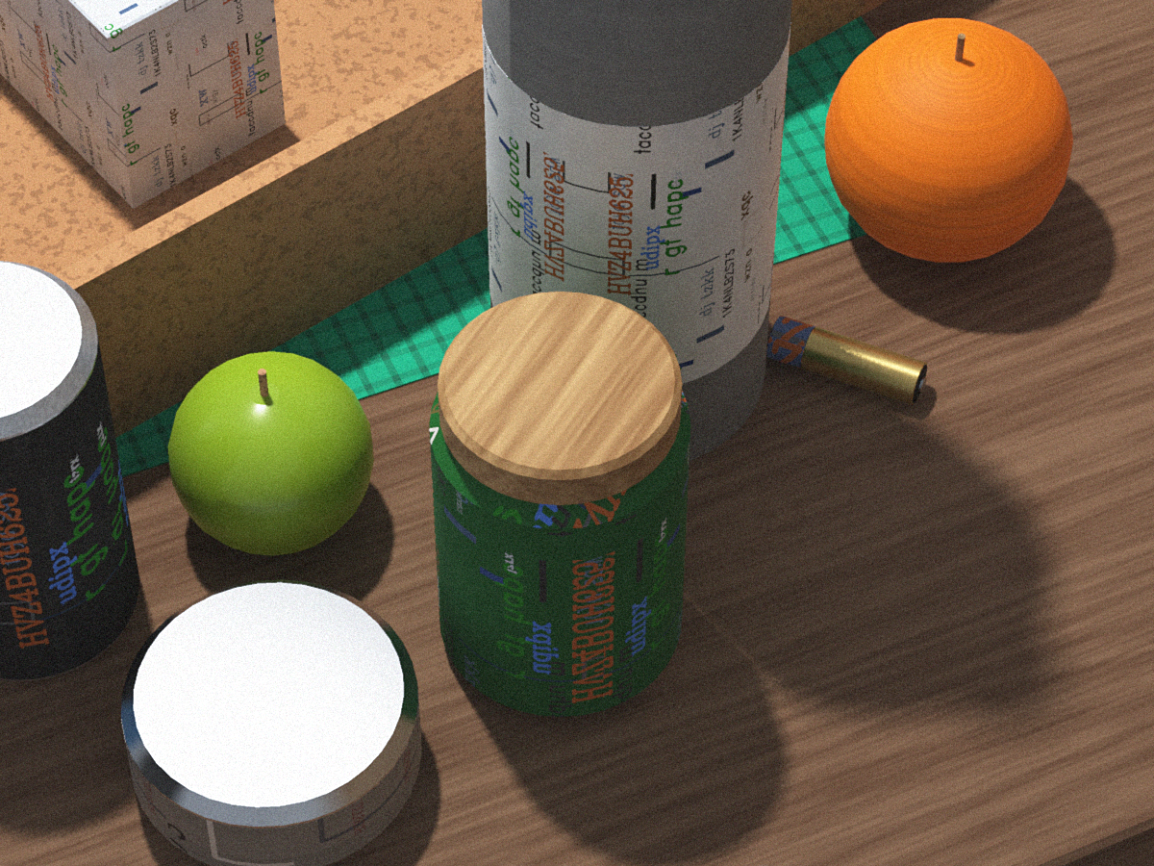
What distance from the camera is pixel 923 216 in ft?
3.424

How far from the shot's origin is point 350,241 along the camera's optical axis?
3.454 feet

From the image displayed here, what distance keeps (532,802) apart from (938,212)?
234mm

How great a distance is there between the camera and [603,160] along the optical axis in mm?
923

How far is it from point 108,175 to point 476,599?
0.808 feet

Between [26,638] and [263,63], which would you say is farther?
[263,63]

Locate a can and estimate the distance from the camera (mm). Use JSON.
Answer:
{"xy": [272, 725], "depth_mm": 932}

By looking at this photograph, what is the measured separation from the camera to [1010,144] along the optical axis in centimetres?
103.5

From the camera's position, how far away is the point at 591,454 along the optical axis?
2.912 feet

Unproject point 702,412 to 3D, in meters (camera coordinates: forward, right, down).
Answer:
(1.019, 0.039, -0.006)

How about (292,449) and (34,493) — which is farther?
(292,449)

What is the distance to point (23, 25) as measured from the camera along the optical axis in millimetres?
1092

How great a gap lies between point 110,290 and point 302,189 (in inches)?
2.77

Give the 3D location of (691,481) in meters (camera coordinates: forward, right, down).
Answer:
(1.031, 0.036, 0.015)

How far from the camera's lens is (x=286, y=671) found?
0.943 metres

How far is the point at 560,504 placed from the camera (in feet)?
2.930

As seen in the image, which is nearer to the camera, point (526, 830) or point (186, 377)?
point (526, 830)

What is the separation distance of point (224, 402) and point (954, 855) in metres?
0.252
